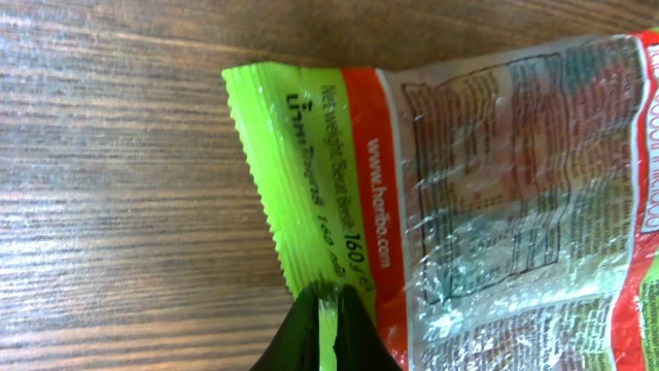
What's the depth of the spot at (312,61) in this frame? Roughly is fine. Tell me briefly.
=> Close to 3 inches.
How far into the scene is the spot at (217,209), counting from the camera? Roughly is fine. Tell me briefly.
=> I'd say 3 inches.
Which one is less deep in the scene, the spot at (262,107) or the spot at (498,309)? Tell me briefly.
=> The spot at (262,107) is nearer.
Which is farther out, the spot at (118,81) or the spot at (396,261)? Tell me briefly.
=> The spot at (396,261), it's more distant.
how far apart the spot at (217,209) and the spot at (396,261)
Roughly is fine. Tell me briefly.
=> Around 2 inches, point to point.
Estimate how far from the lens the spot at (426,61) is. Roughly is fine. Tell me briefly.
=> The depth is 4 inches.
